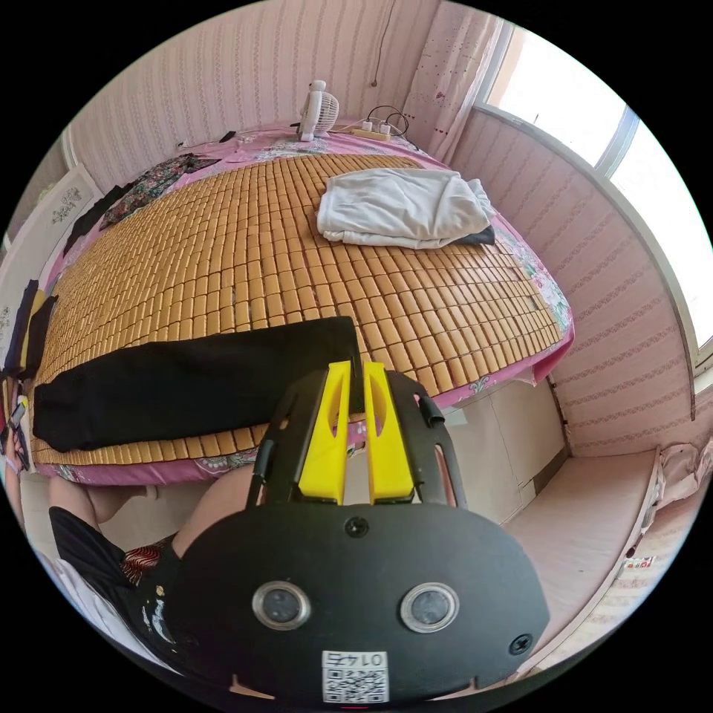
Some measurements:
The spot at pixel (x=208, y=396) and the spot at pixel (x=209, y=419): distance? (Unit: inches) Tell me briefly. From the spot at pixel (x=208, y=396) to the spot at pixel (x=209, y=419) it is 1.1 in.
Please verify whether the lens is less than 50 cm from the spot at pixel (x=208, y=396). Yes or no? Yes
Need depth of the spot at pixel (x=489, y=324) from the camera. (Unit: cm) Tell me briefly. The camera is separated from the spot at pixel (x=489, y=324) by 31.3 cm.
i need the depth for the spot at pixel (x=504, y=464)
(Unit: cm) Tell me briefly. Relative to the camera, the spot at pixel (x=504, y=464) sits at a depth of 75.6 cm.
